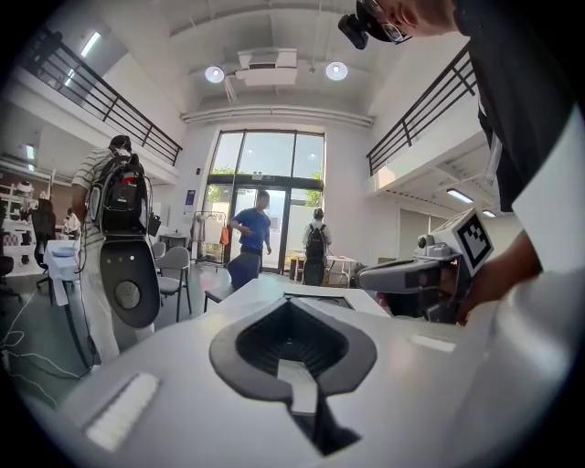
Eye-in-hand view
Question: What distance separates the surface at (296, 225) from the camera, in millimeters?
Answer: 3930 millimeters

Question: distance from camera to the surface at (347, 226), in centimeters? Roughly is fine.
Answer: 369 centimeters

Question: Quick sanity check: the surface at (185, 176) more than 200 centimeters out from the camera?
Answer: yes

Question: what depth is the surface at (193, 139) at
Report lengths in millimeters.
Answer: 3584 millimeters

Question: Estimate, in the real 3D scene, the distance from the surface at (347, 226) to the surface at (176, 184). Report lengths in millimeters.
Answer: 5312 millimeters

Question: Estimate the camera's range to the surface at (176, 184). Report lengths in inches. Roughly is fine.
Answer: 137 inches

